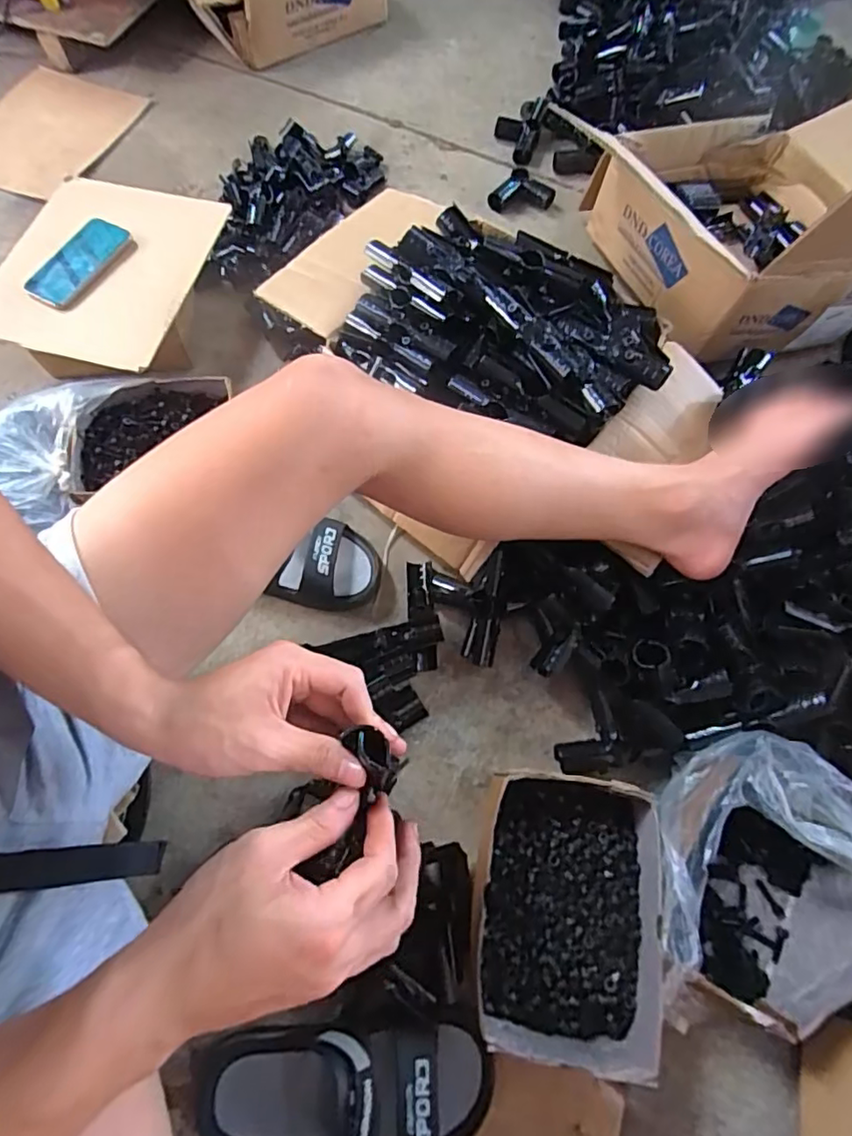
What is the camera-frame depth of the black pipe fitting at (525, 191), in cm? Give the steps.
Edge pixels: (487, 196), (555, 191)
Real size parallel to the image plane ≈ 11.2 cm
Size in pixels = √((555 - 487)² + (196 - 191)²) = 68 px
Focal length ≈ 580 px
Distance from the camera = focal length · real size / size in pixels = 580 · 11.2 / 68 = 95.5 cm
